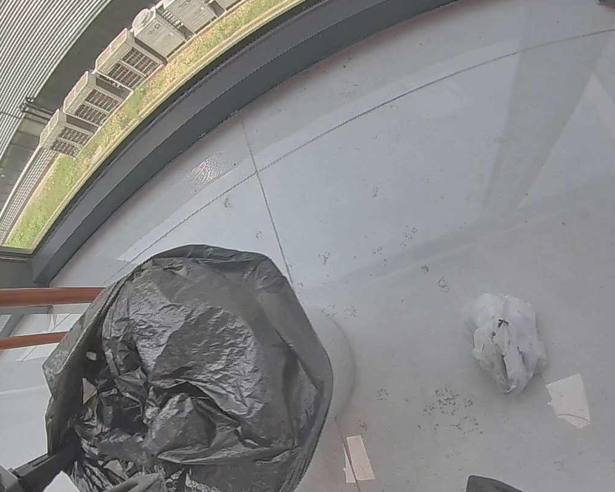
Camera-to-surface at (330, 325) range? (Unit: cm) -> ~41.8cm
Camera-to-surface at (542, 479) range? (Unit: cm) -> ~26.3cm
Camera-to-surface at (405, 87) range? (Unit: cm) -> ~44.9cm
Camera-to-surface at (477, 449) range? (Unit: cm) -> ~30.8cm
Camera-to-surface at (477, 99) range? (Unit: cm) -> ~40.2cm
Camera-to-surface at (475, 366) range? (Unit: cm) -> ~33.7cm
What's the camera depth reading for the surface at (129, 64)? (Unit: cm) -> ~49.5cm
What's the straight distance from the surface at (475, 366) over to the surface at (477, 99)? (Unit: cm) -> ~35.7cm
